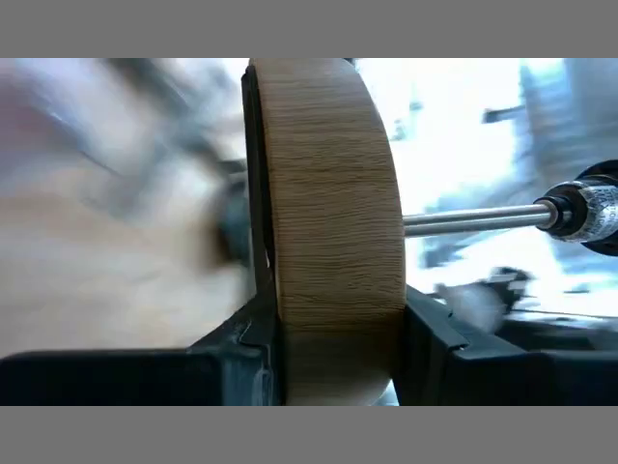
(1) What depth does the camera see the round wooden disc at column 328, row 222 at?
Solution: approx. 8.1 cm
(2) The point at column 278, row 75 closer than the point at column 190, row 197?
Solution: yep
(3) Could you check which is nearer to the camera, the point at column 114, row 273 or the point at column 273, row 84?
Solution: the point at column 273, row 84
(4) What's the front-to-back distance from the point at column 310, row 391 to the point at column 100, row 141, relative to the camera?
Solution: approx. 18.0 cm
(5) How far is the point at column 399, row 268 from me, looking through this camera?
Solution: approx. 8.1 cm
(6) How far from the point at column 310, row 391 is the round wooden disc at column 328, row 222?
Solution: approx. 4.6 cm
